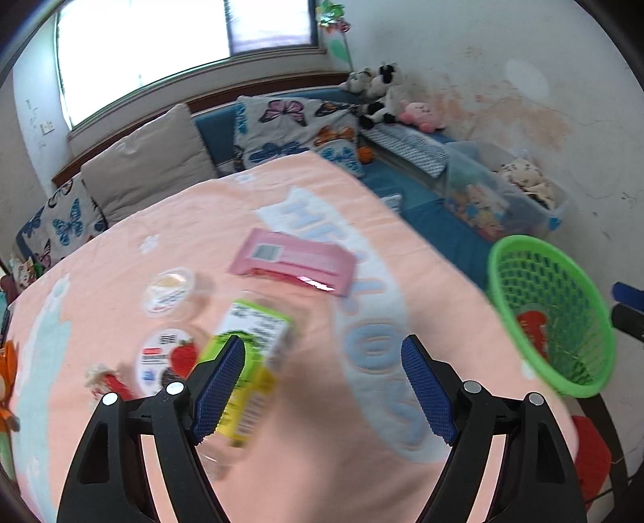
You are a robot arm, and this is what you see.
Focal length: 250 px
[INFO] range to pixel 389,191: 0.914m
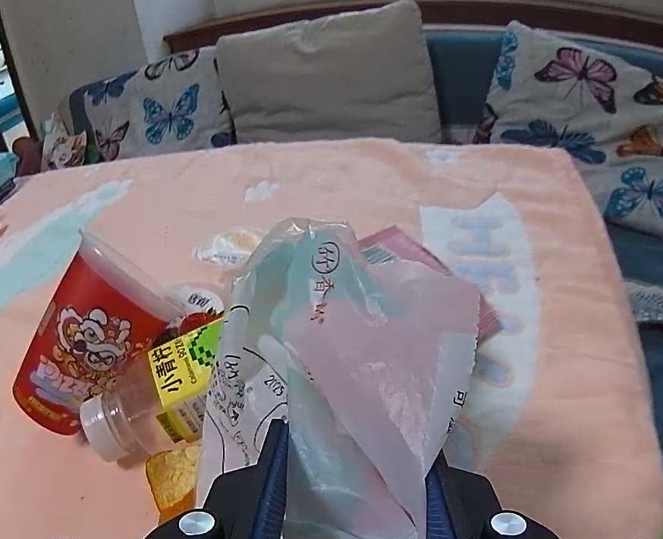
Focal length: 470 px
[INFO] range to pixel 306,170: 0.540m
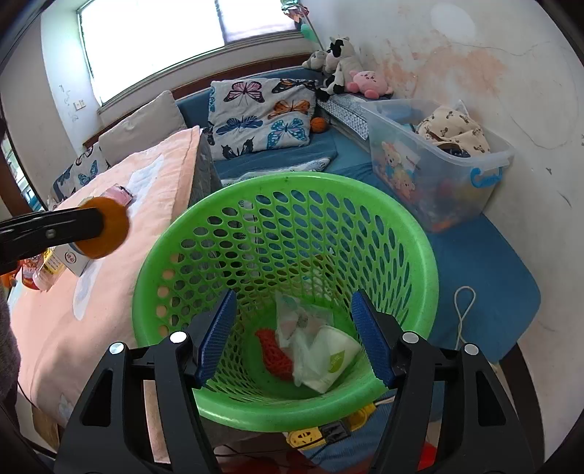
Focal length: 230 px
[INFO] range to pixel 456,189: 0.413m
